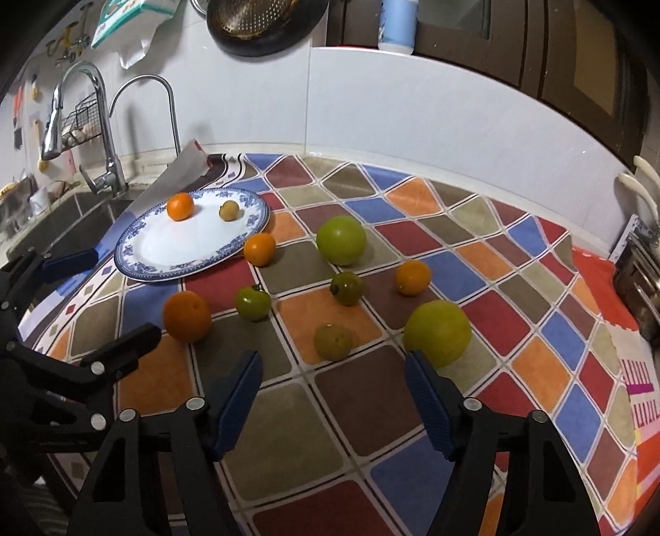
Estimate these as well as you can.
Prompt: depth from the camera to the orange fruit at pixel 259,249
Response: 239 millimeters

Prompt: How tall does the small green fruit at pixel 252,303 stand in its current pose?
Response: 24 millimeters

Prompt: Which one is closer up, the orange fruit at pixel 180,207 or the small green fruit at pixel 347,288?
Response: The small green fruit

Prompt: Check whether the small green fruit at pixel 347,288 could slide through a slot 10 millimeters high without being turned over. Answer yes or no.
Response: No

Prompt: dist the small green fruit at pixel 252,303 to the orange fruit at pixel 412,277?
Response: 139 millimeters

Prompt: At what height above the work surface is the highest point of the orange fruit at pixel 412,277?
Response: 29 millimeters

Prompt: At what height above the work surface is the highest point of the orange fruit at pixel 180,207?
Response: 34 millimeters

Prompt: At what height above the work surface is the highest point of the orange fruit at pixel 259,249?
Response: 26 millimeters

